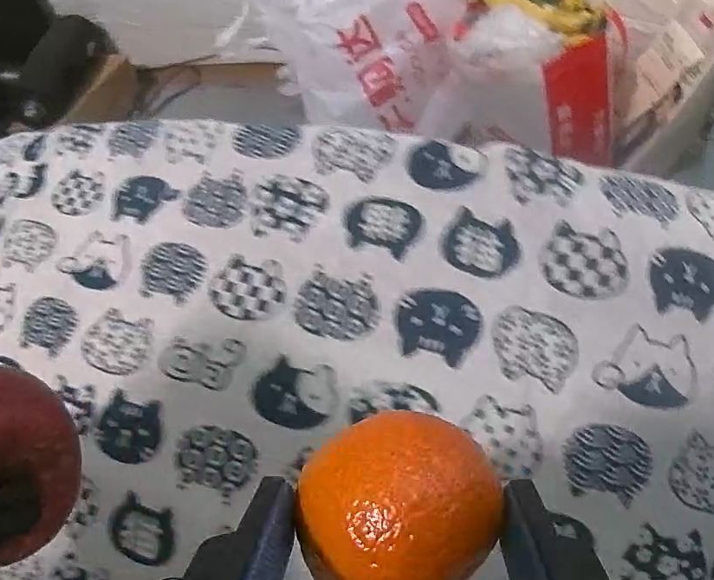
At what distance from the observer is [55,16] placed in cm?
87.3

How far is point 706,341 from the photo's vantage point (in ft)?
0.681

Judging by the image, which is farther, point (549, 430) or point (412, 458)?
point (549, 430)

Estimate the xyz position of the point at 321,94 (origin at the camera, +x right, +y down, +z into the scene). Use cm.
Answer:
(-4.8, -25.6, 66.6)

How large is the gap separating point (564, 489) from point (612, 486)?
0.022 m

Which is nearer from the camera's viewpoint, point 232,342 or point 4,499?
point 4,499

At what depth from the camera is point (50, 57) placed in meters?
0.800

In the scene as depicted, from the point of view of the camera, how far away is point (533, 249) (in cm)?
24.2

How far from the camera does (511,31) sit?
497 millimetres

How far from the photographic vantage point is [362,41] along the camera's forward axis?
622mm

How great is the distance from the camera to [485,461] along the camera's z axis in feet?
0.346

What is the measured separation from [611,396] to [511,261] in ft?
0.255

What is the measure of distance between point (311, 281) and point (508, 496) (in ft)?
0.572

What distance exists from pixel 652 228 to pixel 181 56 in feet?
3.130

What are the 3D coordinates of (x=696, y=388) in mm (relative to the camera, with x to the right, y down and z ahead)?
(154, 41, 206)

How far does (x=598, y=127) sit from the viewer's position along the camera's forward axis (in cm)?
58.3

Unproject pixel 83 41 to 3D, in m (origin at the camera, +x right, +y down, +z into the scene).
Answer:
(-0.526, -0.492, 0.854)

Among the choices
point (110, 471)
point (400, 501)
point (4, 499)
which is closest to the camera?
point (400, 501)

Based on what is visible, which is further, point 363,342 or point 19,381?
point 363,342

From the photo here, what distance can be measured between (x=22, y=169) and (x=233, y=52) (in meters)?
0.433

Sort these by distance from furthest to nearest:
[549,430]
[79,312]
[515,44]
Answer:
[515,44]
[79,312]
[549,430]

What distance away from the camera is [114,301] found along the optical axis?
0.277 m

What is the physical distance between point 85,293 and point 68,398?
2.42 inches
